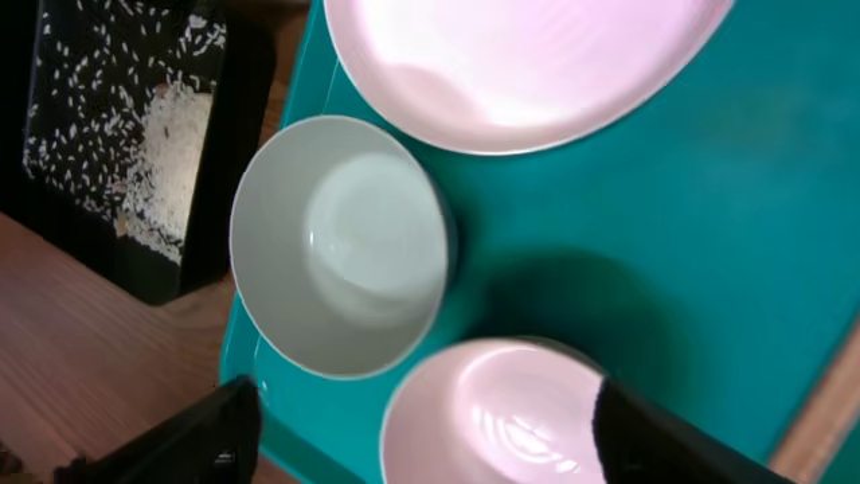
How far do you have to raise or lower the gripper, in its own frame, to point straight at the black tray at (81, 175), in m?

0.025 meters down

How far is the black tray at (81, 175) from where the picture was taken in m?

0.344 meters

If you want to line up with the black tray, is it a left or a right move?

Left

